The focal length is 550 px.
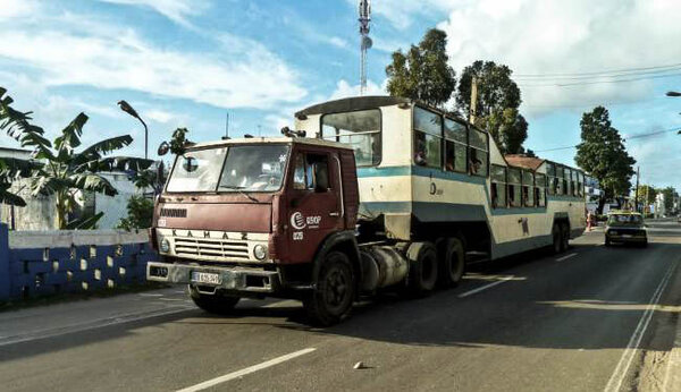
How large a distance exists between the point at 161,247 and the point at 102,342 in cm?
149

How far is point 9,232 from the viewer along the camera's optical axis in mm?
9438

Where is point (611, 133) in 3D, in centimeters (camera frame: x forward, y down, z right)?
(7519, -860, 3696)

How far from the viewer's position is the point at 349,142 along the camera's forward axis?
34.6 feet

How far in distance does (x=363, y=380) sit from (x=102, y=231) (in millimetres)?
7477

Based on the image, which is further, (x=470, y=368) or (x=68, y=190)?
(x=68, y=190)

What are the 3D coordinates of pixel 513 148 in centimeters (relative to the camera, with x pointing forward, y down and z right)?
(3506, -300, 1102)

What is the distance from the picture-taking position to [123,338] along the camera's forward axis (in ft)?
23.0

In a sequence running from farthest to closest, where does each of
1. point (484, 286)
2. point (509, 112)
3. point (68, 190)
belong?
point (509, 112) → point (68, 190) → point (484, 286)

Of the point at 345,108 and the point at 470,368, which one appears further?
the point at 345,108

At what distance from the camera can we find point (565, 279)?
508 inches

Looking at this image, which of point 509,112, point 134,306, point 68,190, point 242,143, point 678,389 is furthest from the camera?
point 509,112

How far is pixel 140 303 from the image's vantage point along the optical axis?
952 centimetres

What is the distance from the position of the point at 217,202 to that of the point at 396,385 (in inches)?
133

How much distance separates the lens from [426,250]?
34.0 feet

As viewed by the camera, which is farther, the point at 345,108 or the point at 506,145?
the point at 506,145

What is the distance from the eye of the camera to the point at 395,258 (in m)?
9.36

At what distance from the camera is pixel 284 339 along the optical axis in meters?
6.95

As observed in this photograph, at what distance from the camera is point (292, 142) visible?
285 inches

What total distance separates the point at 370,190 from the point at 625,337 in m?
4.69

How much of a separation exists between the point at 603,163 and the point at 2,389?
3125 inches

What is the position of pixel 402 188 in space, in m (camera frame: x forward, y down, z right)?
(9.77, -0.13, 1.10)

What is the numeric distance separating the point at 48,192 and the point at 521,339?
11053 millimetres
